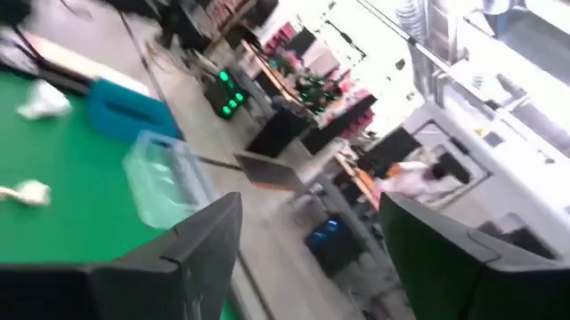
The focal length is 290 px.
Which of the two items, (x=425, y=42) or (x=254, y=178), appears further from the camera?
(x=425, y=42)

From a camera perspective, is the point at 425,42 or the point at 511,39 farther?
the point at 425,42

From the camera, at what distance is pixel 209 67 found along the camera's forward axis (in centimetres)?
352.9

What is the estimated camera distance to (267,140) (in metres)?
3.307

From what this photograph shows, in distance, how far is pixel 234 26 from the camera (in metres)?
3.807

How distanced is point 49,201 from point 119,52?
2.702m

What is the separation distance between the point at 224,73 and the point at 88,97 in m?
2.898

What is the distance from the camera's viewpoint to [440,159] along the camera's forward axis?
2.802 meters

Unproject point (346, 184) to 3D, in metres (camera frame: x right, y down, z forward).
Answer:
(0.631, 0.243, 2.923)

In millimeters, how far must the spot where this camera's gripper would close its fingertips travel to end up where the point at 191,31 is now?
376

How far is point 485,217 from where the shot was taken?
3.454 meters

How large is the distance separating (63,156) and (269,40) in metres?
3.651

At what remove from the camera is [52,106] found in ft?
1.814

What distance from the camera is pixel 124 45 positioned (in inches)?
110.54

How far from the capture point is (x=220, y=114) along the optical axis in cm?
334.2

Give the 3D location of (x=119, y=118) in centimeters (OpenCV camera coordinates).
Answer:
(-35.8, -9.1, 62.5)

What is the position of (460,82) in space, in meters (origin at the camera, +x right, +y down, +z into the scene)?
(2.329, -1.035, 3.774)

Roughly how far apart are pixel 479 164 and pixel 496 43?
1.415m

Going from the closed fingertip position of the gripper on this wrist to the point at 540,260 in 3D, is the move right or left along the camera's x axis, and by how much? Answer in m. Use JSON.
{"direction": "right", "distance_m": 0.042}

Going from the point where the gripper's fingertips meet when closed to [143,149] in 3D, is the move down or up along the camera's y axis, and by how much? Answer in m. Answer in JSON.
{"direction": "up", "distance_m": 0.041}

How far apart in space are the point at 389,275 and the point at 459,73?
286.8cm

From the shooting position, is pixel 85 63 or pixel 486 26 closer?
pixel 85 63

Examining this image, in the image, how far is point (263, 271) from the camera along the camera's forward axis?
2.012m

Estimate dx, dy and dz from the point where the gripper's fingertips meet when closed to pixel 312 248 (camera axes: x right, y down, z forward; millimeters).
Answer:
(263, 828, 2657)

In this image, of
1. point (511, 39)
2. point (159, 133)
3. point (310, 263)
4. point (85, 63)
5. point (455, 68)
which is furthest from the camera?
point (455, 68)

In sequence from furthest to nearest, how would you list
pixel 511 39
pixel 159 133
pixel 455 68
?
pixel 455 68 → pixel 511 39 → pixel 159 133

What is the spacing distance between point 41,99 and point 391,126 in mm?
3818
